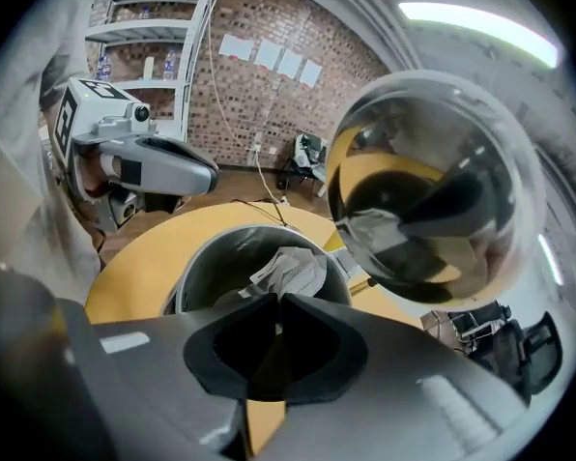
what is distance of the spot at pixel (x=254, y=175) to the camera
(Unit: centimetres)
Approximately 201.1 centimetres.

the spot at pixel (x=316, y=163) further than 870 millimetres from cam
yep

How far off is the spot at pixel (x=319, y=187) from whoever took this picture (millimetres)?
The spot at pixel (x=319, y=187) sits about 2489 millimetres away.

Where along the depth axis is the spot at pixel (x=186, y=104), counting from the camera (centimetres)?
Roughly 95.2 centimetres.

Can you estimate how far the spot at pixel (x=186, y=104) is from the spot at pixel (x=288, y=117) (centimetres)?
Roughly 126.2 centimetres.

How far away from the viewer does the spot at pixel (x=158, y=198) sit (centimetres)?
Maybe 11.7 centimetres.

